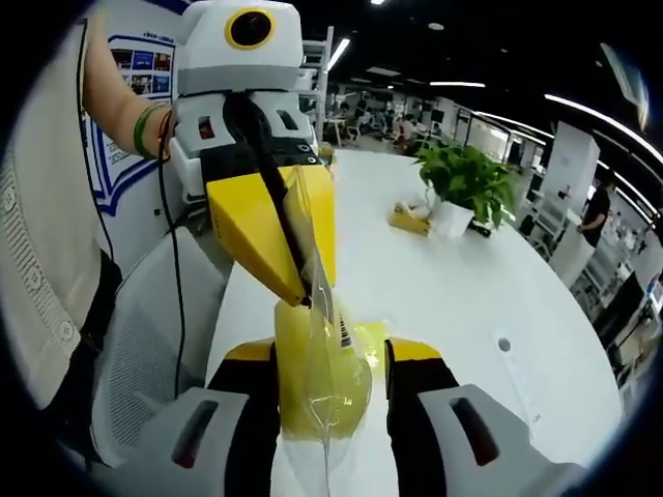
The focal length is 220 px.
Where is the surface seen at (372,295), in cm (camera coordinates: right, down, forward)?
(8.5, 10.9, 45.8)

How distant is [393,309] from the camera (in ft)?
1.41

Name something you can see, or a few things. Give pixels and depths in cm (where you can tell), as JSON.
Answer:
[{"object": "potted plant", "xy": [460, 180], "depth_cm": 50.9}, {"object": "white table", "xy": [455, 299], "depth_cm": 45.6}, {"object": "yellow silicone block", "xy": [312, 378], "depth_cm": 6.8}, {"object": "clear plastic bag", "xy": [329, 311]}, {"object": "white mesh chair", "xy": [145, 342]}]

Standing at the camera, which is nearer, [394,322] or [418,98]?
[394,322]

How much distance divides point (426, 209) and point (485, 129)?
589.5 cm

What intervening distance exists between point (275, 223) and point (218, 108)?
0.08 m

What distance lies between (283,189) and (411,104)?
20.855 feet

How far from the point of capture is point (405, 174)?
4.100ft

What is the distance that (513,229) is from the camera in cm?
83.1

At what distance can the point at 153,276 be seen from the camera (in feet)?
0.90

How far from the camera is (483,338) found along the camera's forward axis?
364 millimetres

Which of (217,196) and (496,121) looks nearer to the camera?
(217,196)

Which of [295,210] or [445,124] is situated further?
[445,124]

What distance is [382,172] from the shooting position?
1222 mm

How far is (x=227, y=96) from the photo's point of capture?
9.8cm

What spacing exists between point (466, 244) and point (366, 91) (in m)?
5.85

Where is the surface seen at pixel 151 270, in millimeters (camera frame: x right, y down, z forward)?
(-303, 43, 271)

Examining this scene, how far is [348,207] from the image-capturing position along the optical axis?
78.8cm
